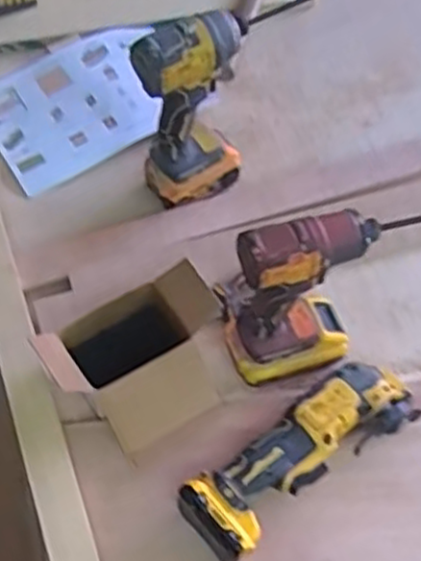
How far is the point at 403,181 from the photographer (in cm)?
96.2

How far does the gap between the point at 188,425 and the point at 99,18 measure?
2.387 feet

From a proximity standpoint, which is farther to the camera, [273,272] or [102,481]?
[102,481]

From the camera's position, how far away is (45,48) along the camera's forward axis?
1095 millimetres

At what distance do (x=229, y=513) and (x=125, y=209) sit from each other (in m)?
0.43

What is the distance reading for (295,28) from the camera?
1119 millimetres

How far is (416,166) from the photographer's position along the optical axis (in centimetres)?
97.5

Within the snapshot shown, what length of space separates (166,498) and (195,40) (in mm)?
473

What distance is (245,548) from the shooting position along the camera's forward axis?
65.3 centimetres

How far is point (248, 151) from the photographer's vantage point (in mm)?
992

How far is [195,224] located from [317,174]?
0.587ft

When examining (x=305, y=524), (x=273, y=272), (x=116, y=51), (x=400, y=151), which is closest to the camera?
(x=273, y=272)

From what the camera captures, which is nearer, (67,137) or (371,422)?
(371,422)

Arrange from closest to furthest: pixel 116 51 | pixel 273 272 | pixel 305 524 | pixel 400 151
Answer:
pixel 273 272 < pixel 305 524 < pixel 400 151 < pixel 116 51

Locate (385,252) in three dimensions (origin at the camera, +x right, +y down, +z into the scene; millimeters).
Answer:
(214, -33, 910)

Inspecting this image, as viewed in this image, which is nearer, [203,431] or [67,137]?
[203,431]

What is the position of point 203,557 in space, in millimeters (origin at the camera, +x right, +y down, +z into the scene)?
(-7, 277, 696)

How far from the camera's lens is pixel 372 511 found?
0.73 metres

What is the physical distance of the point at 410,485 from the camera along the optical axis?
74.6 cm

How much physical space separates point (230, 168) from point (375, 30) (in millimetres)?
371

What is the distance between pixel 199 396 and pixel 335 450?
0.517ft

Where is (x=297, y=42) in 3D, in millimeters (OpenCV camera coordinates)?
(125, -346, 1108)

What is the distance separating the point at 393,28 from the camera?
114.2 cm
